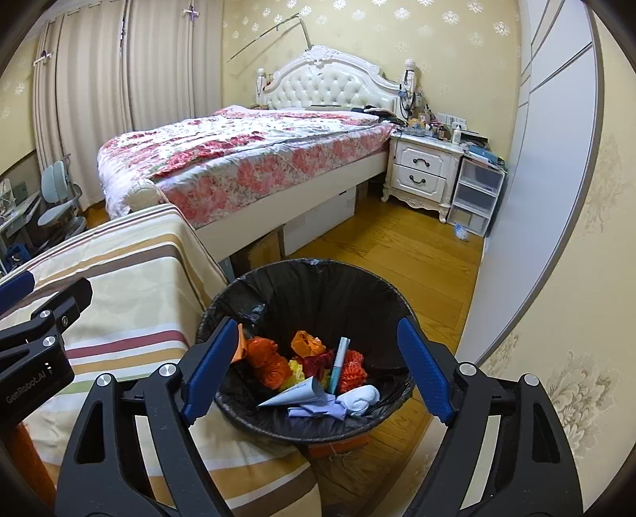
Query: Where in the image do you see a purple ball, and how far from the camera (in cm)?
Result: Not in view
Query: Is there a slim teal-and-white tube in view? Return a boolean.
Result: True
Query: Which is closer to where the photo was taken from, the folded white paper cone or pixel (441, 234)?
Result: The folded white paper cone
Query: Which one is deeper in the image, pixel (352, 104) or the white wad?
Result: Pixel (352, 104)
